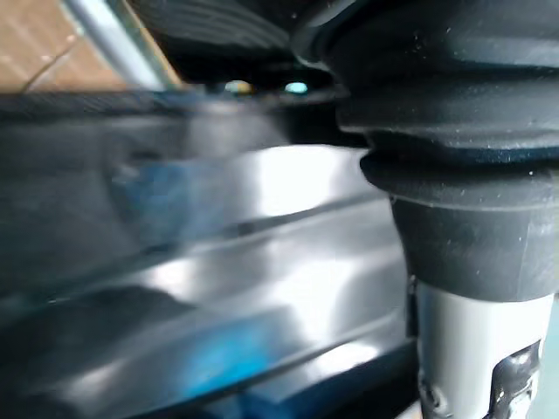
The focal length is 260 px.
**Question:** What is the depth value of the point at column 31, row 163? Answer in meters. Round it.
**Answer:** 0.10m.

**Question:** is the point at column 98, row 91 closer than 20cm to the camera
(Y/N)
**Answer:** Y.

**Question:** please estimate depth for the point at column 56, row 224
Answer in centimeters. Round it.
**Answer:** 12cm.

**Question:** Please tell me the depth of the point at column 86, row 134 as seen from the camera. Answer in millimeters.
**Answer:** 102mm.

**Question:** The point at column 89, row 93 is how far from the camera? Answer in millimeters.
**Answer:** 94mm.

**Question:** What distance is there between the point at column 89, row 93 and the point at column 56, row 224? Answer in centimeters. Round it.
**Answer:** 6cm.

